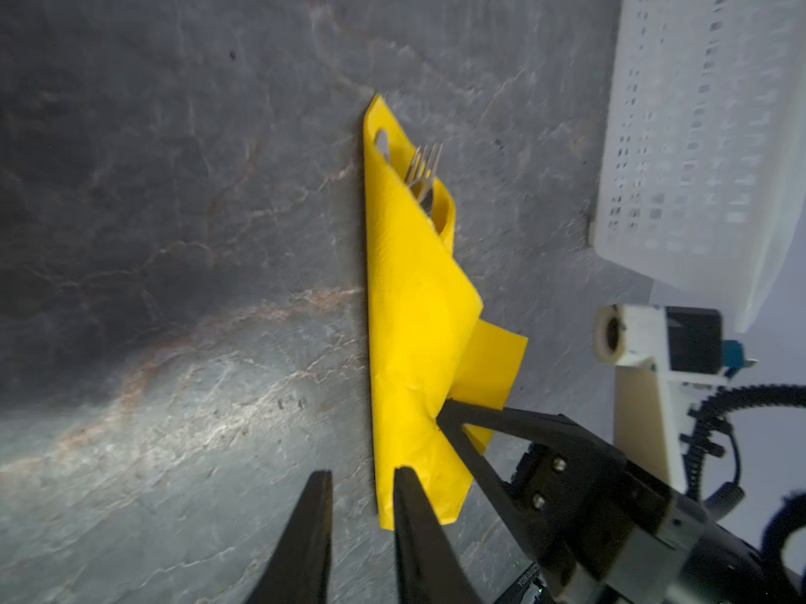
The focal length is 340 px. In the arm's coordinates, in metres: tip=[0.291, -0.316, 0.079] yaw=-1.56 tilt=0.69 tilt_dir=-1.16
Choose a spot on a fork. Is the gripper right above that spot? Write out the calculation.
Fork: at (422, 170)
Where the gripper would land: (262, 400)
Offset right in the image ≈ 0.084 m
Offset up in the image ≈ 0.091 m
Image right, in the arm's axes = (cos(yaw), sin(yaw)) = (cos(-1.56), sin(-1.56)) = (0.011, -1.000)
Image up, in the arm's axes = (-sin(yaw), cos(yaw)) = (1.000, 0.011)
Move = offset right * image right + offset up * image up = 0.084 * (0.011, -1.000) + 0.091 * (1.000, 0.011) = (0.092, -0.083) m
New position = tip + move = (0.291, -0.316) + (0.092, -0.083) = (0.383, -0.399) m
Distance to move = sqrt(0.092^2 + (-0.083)^2) = 0.124 m
Lined up (within 0.02 m)? 0.124 >= 0.02, so no
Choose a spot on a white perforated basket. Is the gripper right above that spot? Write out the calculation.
White perforated basket: at (724, 68)
Where the gripper would land: (262, 400)
Offset right in the image ≈ 0.268 m
Offset up in the image ≈ 0.152 m
Image right, in the arm's axes = (cos(yaw), sin(yaw)) = (cos(-1.56), sin(-1.56)) = (0.011, -1.000)
Image up, in the arm's axes = (-sin(yaw), cos(yaw)) = (1.000, 0.011)
Move = offset right * image right + offset up * image up = 0.268 * (0.011, -1.000) + 0.152 * (1.000, 0.011) = (0.155, -0.266) m
New position = tip + move = (0.291, -0.316) + (0.155, -0.266) = (0.446, -0.582) m
Distance to move = sqrt(0.155^2 + (-0.266)^2) = 0.308 m
Lined up (within 0.02 m)? 0.308 >= 0.02, so no
